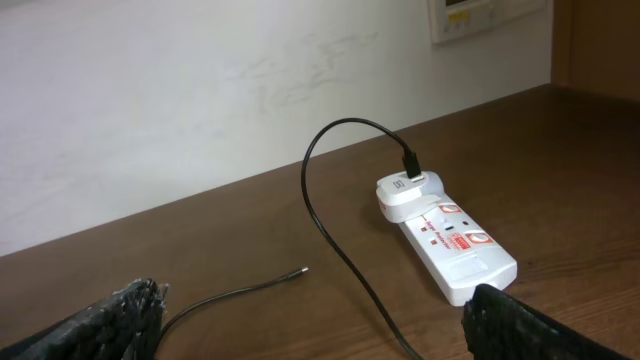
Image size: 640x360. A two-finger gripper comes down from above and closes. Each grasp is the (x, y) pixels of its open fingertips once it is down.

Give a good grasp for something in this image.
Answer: [[404, 249], [478, 217]]

